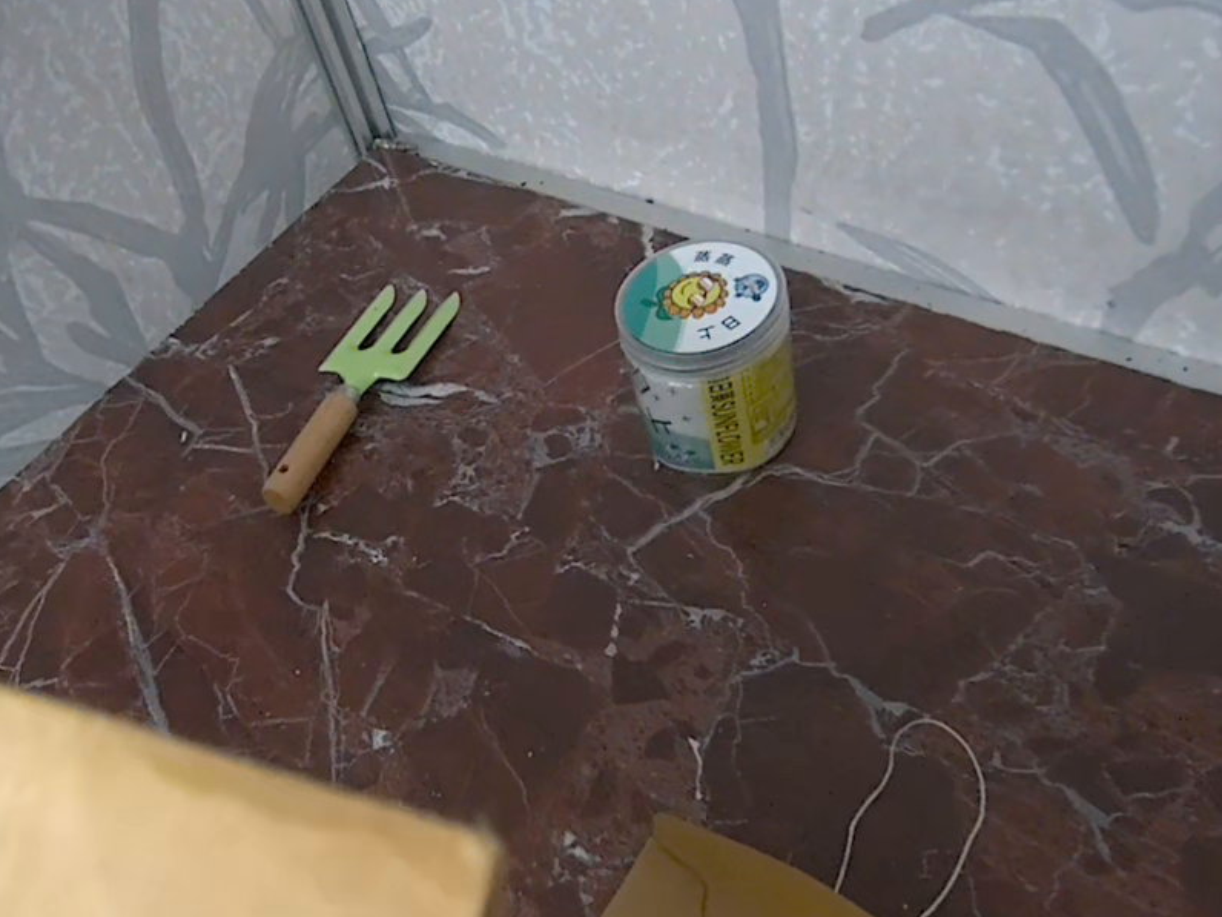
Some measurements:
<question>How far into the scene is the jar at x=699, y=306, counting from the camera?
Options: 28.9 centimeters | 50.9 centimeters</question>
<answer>50.9 centimeters</answer>
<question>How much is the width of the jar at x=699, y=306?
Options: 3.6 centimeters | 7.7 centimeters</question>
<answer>7.7 centimeters</answer>
